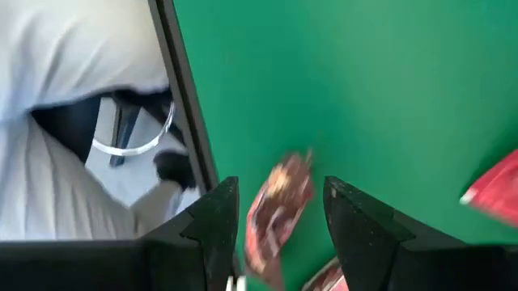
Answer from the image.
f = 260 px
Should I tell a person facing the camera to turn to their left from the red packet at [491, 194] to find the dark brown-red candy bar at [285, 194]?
no
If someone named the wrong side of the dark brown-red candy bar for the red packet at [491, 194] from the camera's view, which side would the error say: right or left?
left
